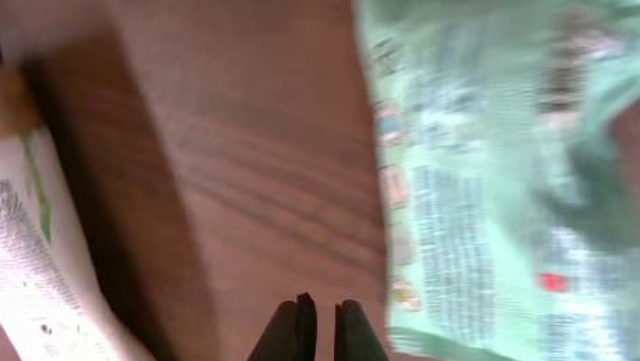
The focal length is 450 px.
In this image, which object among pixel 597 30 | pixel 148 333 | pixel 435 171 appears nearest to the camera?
pixel 597 30

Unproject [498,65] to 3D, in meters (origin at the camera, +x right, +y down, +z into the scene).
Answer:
(0.044, -0.029, 0.112)

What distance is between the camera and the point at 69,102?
0.192 meters

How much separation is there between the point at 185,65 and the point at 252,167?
4.6 centimetres

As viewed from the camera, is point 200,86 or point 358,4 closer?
point 358,4

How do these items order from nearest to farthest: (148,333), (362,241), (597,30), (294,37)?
(597,30) < (294,37) < (362,241) < (148,333)

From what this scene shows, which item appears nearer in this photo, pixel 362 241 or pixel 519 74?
pixel 519 74

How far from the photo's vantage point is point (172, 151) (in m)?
0.184

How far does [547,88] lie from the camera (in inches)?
4.33

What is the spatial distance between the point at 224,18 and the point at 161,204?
86mm

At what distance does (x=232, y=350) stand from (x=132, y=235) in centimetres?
7.1

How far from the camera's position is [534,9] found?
10.9 centimetres

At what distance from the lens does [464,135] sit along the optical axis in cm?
12.1

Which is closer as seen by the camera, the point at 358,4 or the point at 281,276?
the point at 358,4

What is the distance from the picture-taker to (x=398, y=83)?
12.5cm

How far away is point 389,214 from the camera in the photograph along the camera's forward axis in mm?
164

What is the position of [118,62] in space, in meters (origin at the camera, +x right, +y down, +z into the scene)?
(-0.080, -0.047, 0.176)

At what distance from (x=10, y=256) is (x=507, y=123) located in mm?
185

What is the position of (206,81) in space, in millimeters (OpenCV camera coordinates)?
(-43, -37, 167)

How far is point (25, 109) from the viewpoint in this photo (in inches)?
6.90

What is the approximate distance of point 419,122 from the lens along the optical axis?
12.6cm

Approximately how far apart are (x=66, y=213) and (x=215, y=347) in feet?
0.304

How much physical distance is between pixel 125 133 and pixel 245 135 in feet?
0.186
